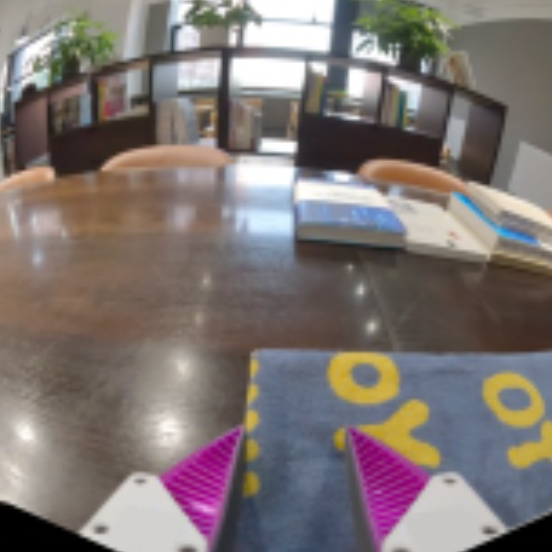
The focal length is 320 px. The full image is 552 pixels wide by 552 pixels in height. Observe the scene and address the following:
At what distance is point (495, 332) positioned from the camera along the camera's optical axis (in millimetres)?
292

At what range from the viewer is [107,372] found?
22.4 centimetres

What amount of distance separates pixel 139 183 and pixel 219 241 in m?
0.353

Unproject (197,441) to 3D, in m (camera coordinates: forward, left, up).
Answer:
(0.184, 0.053, -0.107)

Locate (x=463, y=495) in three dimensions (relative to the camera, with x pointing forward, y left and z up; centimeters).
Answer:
(7.1, -6.1, -7.0)

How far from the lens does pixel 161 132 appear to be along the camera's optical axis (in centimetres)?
149.0

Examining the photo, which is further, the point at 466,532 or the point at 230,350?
the point at 230,350

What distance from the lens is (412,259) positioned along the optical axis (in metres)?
0.411

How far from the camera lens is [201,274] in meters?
0.347

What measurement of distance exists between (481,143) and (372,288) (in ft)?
5.951

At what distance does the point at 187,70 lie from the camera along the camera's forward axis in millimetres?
4432

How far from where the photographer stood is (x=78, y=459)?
15.7 cm

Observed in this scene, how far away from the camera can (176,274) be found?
0.346 meters

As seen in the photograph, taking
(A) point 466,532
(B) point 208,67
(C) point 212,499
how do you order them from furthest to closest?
1. (B) point 208,67
2. (C) point 212,499
3. (A) point 466,532

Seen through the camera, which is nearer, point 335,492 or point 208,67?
point 335,492

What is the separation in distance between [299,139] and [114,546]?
5.138 feet

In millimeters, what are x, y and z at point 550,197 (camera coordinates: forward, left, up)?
(2249, -2787, 912)

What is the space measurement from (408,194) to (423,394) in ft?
1.944

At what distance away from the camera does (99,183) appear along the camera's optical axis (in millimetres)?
652

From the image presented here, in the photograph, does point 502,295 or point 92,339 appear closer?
point 92,339

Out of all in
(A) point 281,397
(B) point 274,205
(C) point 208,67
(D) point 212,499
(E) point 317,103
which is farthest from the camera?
(C) point 208,67

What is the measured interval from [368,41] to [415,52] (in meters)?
0.255

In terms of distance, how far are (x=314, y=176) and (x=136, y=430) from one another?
2.177ft
